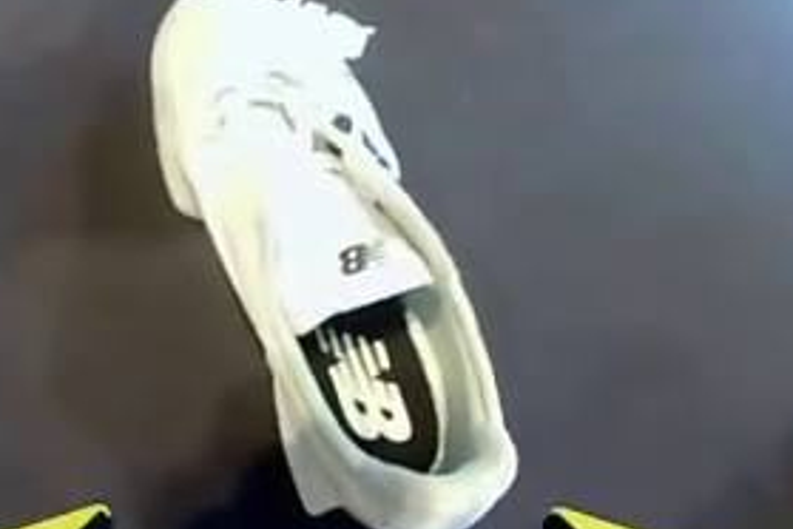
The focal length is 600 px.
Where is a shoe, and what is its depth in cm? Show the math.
Location: (271, 140)
Endpoints: (238, 294), (431, 225)
Size in pixels = sqrt((431 - 238)^2 + (294 - 225)^2) = 205 px
True size: about 7.4 cm
Depth = focal length * true size / size in pixels = 600 * 7.4 / 205 = 21.7 cm
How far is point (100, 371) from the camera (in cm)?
28.7
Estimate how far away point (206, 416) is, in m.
0.286
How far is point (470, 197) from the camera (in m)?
0.321
